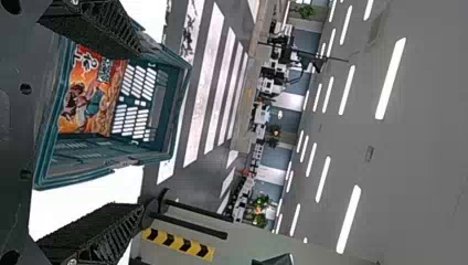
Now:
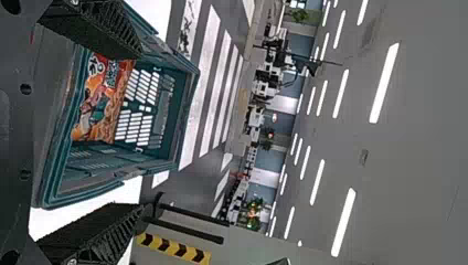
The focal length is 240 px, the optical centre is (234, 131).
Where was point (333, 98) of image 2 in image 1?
[339, 95]
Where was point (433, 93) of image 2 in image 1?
[440, 88]
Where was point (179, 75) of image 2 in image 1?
[172, 70]
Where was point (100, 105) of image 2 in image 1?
[95, 99]
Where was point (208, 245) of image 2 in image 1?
[212, 241]
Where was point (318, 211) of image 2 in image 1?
[323, 207]
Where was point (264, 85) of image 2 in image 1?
[269, 82]
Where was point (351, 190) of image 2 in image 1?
[356, 187]
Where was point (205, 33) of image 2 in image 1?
[209, 31]
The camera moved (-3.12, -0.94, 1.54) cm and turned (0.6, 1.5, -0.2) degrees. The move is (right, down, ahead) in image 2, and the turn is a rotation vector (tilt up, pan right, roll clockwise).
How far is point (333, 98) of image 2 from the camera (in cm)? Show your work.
Same point in image 1: (339, 95)
Lens distortion: small
With the camera's turn undone = (339, 95) rotated by (-0.6, -1.5, 0.2) degrees = (332, 98)
Parallax in x = 332 − 333 = -1 px, too small to triangulate
Depth ≈ 687.9 cm
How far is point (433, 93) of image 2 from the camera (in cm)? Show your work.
Same point in image 1: (440, 88)
Lens distortion: small
With the camera's turn undone = (440, 88) rotated by (-0.6, -1.5, 0.2) degrees = (429, 92)
Parallax in x = 429 − 433 = -4 px, too small to triangulate
Depth ≈ 258.5 cm
